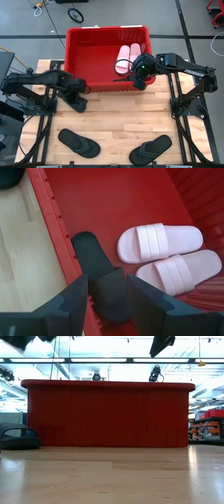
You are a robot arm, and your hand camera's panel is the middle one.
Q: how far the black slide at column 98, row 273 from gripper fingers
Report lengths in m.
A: 0.255 metres.
